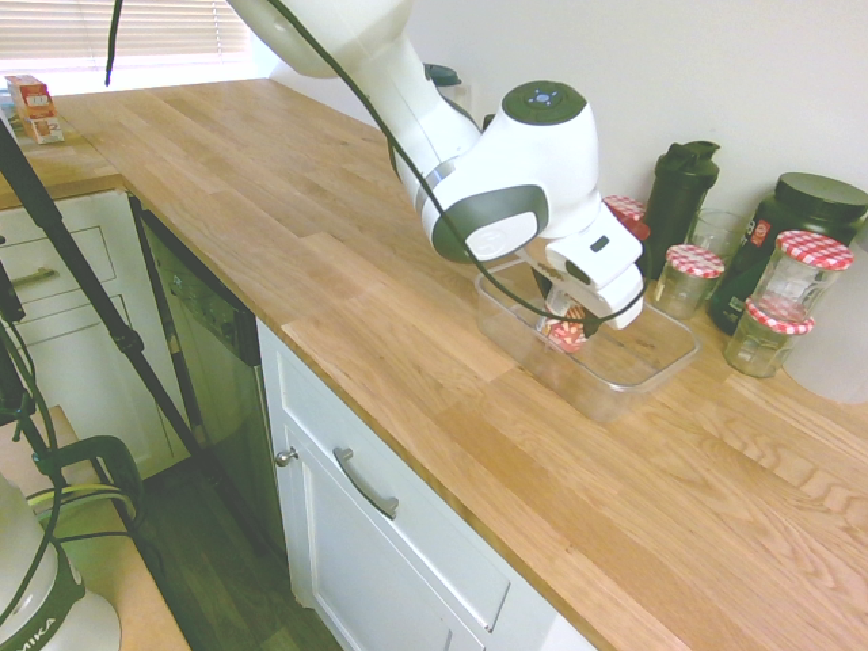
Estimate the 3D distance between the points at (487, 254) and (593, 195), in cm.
11.8
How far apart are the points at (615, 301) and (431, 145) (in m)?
0.238
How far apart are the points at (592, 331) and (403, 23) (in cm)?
45.8
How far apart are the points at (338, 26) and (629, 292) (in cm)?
37.7
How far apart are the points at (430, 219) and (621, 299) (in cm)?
21.6
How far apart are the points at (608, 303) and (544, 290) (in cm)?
17.5
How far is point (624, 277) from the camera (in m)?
0.538
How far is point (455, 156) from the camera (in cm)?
48.1
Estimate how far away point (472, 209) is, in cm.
45.1
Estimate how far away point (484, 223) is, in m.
0.453
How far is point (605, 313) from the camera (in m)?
0.578
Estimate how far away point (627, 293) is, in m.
0.543
